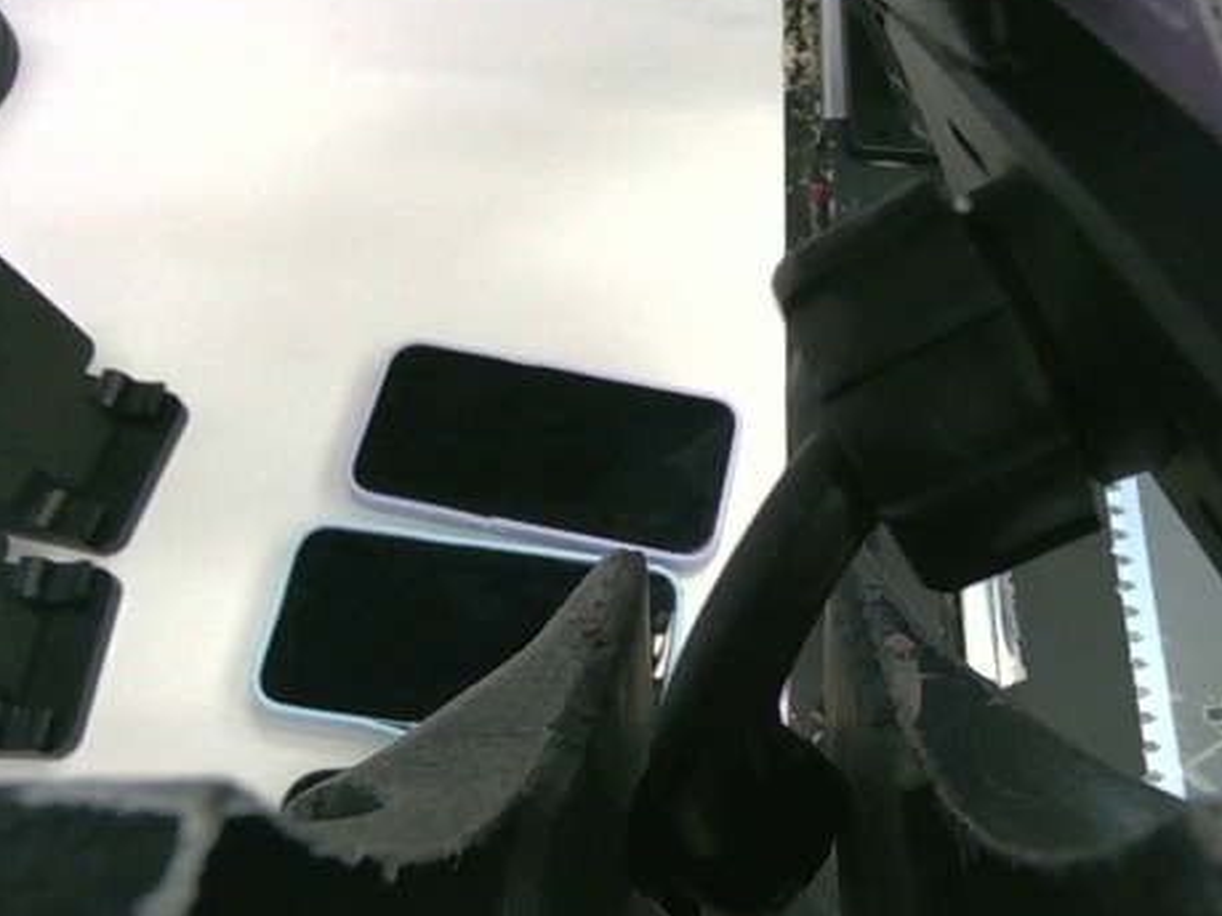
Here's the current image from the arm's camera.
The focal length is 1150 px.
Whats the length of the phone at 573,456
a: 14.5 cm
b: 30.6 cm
a

